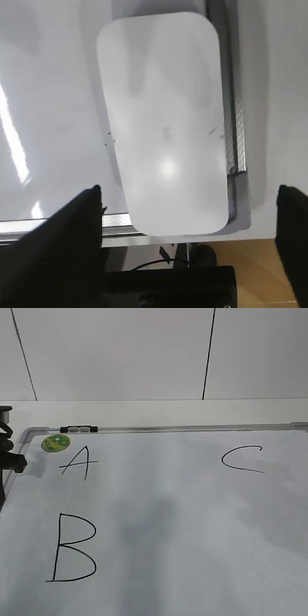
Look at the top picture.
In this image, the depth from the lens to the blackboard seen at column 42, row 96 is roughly 19.9cm.
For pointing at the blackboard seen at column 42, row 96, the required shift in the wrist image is up.
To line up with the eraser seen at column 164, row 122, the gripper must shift left.
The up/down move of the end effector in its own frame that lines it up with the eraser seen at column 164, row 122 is 1.3cm up.
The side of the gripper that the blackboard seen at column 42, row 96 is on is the left.
